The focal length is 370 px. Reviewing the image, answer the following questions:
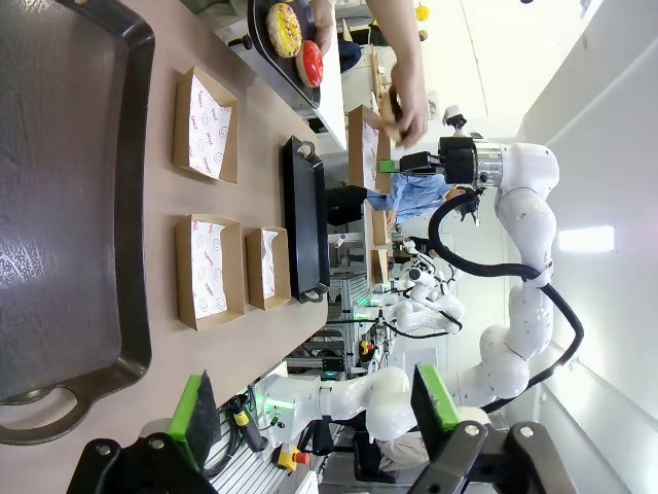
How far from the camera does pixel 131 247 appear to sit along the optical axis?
0.346 meters

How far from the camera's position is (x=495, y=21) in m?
4.030

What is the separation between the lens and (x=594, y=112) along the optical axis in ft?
7.014

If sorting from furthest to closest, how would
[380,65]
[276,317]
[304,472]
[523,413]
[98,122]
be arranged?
[380,65]
[523,413]
[304,472]
[276,317]
[98,122]

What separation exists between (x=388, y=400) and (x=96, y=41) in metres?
0.958

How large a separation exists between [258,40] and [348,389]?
87.0cm

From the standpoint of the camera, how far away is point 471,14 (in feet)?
13.560

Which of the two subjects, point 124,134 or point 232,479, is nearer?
point 124,134

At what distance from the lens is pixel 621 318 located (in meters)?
1.947

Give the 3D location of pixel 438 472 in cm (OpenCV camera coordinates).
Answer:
(2.9, 5.4, 7.9)

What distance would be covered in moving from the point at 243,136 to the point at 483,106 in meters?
4.429

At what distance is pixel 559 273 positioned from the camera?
3.095 m

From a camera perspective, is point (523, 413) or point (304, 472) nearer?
point (304, 472)

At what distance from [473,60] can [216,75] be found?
474.7cm

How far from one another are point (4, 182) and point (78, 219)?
0.088 meters

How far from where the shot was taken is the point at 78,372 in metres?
0.279

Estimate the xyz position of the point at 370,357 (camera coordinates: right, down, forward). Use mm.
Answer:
(369, 785, 2758)

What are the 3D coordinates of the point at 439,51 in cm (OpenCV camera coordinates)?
(155.0, -267.5, 427.3)

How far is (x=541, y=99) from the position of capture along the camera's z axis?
319.9 centimetres

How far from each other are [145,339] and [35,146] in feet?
0.713

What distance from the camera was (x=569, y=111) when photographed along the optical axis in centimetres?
257.9

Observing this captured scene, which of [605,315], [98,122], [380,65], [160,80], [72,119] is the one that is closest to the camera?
[72,119]

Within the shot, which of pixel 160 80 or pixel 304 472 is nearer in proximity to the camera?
pixel 160 80
